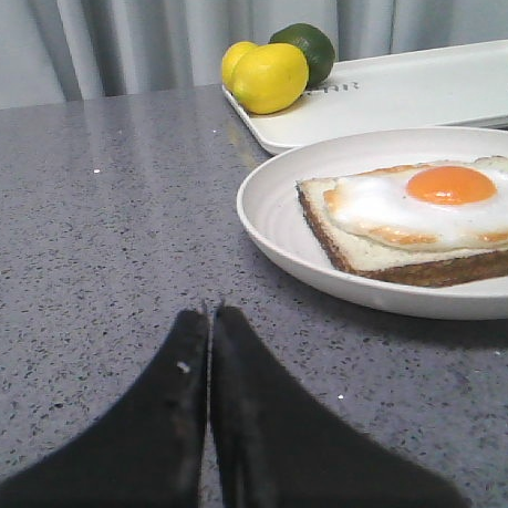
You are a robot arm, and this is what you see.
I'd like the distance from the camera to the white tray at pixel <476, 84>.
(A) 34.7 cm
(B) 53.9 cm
(B)
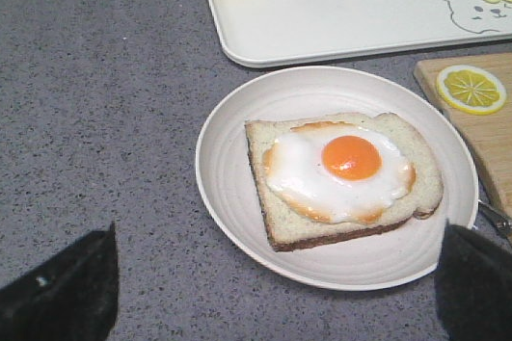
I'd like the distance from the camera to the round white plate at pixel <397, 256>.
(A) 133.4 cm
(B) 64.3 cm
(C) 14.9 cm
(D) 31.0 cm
(D)
